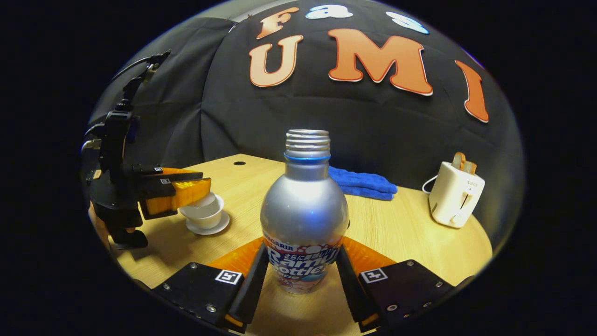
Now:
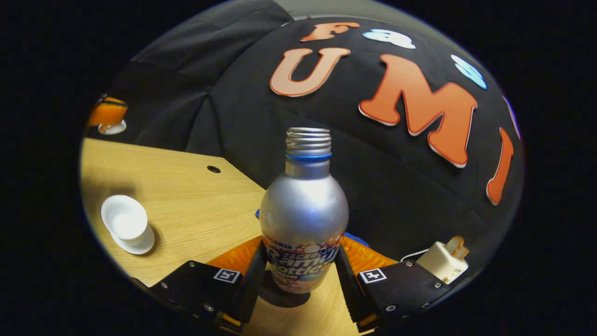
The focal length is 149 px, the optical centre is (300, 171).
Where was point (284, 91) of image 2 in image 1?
[267, 83]
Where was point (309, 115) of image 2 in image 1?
[296, 94]
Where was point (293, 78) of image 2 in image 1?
[268, 71]
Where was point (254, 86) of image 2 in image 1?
[238, 88]
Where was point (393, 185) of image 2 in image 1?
[382, 124]
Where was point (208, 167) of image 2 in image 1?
[233, 163]
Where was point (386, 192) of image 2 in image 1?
[379, 130]
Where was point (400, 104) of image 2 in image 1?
[359, 63]
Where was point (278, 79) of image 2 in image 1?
[256, 75]
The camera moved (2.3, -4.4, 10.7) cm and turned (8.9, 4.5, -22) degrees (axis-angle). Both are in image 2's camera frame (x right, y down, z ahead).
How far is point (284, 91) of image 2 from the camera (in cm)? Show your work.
In image 1: (267, 83)
Lens distortion: too large to triangulate
Depth: about 43.2 cm
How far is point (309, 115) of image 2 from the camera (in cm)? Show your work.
In image 1: (296, 94)
Lens distortion: too large to triangulate
Depth: about 40.7 cm
